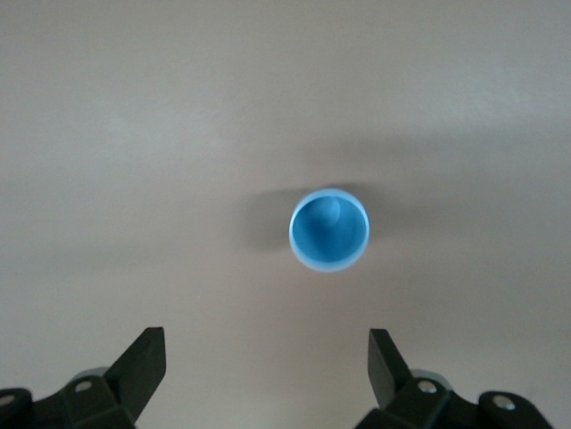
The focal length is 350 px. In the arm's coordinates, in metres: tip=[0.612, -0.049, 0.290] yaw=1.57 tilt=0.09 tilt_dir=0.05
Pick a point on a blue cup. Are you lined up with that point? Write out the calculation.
Blue cup: at (330, 221)
Spot straight below the gripper: (279, 228)
Error right in the picture ≈ 0.064 m
Error up in the picture ≈ 0.009 m
Picture right, in the arm's axes = (cos(yaw), sin(yaw)) = (cos(1.57), sin(1.57)) = (0.001, 1.000)
Picture up, in the arm's axes = (-sin(yaw), cos(yaw)) = (-1.000, 0.001)
Move = error right * picture right + error up * picture up = 0.064 * (0.001, 1.000) + 0.009 * (-1.000, 0.001) = (-0.009, 0.064) m
New position = tip + move = (0.612, -0.049) + (-0.009, 0.064) = (0.603, 0.015) m
Distance to move = sqrt((-0.009)^2 + 0.064^2) = 0.065 m
Lined up (within 0.02 m)? 0.065 >= 0.02, so no
